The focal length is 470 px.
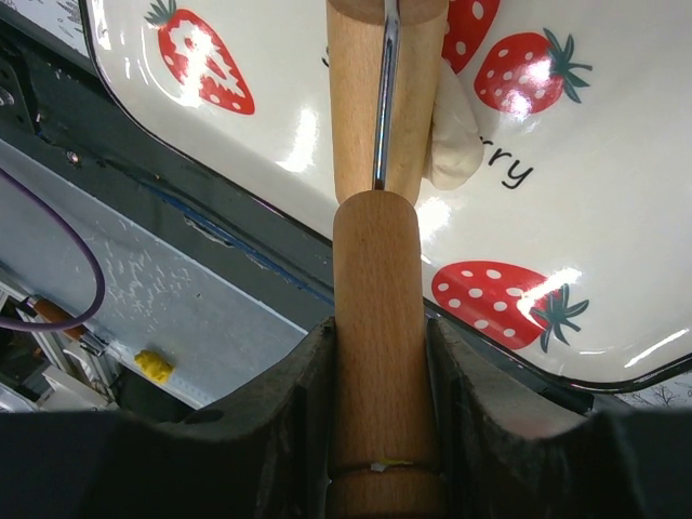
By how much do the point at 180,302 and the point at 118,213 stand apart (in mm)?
115

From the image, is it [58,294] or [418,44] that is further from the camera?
[58,294]

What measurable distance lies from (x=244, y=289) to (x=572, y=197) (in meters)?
0.276

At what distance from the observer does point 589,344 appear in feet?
0.850

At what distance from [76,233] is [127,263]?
0.169 ft

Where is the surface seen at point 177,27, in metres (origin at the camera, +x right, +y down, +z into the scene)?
(-0.083, -0.115, 0.241)

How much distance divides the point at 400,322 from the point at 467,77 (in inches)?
4.55

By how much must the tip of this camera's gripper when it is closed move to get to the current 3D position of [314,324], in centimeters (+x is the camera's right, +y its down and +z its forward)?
(-3.8, 3.4, 24.1)

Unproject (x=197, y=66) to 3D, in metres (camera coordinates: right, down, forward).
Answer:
(-0.077, -0.101, 0.252)

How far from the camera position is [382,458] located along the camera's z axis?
0.339ft

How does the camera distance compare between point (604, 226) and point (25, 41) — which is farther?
point (25, 41)

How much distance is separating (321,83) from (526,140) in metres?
0.098

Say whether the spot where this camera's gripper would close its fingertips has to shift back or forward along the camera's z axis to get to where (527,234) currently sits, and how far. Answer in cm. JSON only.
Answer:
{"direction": "forward", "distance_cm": 7.9}

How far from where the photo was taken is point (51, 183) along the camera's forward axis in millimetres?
430

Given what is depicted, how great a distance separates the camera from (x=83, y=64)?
30.1 centimetres

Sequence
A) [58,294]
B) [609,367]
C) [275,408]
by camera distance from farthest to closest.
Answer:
[58,294] > [609,367] > [275,408]

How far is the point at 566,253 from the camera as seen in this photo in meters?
0.225

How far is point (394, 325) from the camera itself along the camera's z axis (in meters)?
0.124

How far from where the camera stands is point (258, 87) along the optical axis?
24.2 centimetres

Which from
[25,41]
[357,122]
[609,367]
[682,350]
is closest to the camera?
[357,122]

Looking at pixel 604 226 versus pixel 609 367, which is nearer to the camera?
pixel 604 226

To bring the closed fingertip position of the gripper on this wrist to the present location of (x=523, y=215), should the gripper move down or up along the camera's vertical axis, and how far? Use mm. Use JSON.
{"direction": "up", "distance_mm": 41}

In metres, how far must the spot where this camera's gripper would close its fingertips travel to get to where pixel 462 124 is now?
0.091

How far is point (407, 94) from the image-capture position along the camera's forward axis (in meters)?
0.160

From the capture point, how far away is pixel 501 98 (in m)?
0.187

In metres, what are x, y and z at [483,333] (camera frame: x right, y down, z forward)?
(0.087, 0.047, 0.288)
